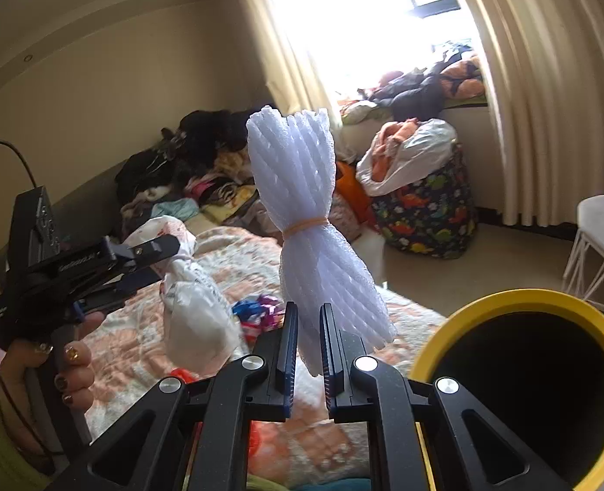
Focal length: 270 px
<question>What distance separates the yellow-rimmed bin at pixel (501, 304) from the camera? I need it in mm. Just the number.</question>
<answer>240</answer>
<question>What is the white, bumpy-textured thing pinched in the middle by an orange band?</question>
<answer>It's a bundle of white foam netting or similar packing material.</answer>
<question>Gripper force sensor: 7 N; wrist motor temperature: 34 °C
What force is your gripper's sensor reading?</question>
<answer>7 N</answer>
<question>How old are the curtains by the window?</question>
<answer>I can't tell the curtains' age from a photo.</answer>
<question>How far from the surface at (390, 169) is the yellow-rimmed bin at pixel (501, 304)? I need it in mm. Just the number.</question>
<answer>905</answer>
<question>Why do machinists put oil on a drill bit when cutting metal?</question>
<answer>The oil reduces friction and heat, which helps the bit cut cleanly and last longer.</answer>
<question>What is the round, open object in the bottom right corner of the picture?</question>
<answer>A bin with a yellow rim</answer>
